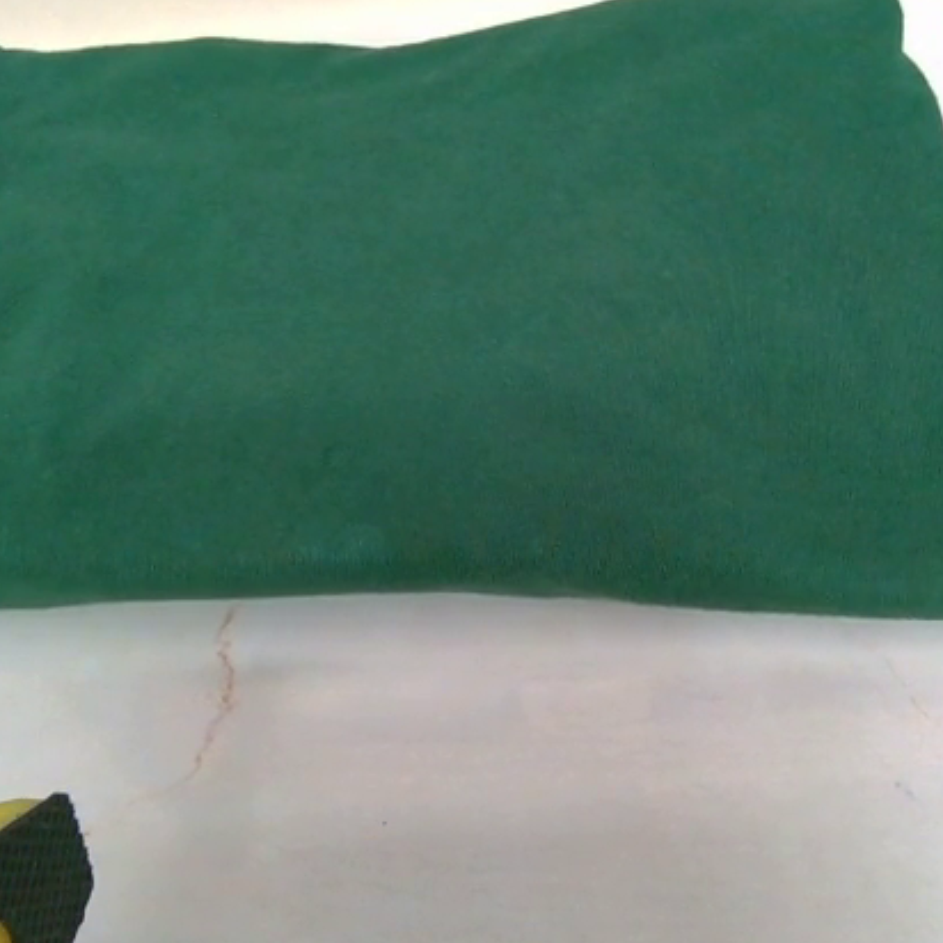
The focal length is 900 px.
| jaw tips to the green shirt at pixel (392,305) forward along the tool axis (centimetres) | 15.2 |
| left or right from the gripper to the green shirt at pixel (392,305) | left |
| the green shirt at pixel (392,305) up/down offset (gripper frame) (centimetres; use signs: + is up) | 2.1 |
